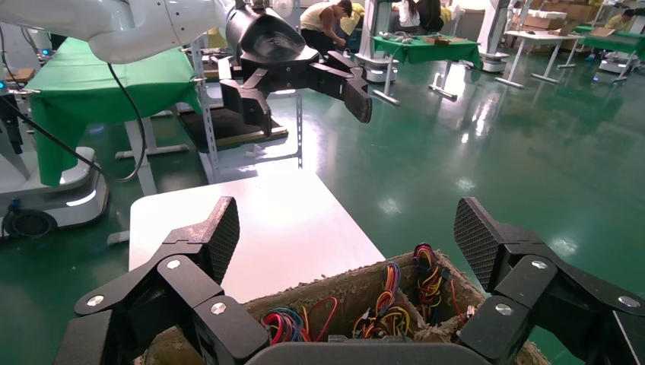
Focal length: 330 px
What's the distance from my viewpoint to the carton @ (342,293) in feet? 1.4
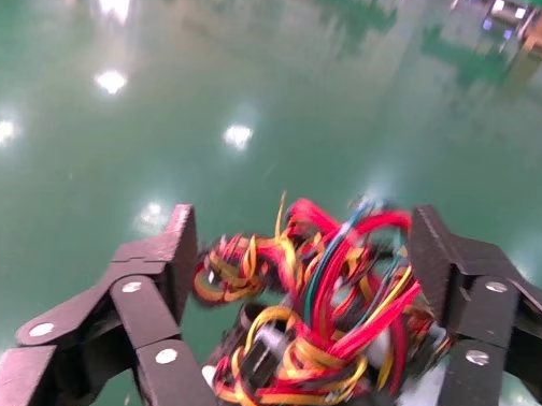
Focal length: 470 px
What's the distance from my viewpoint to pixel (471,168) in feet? 9.2
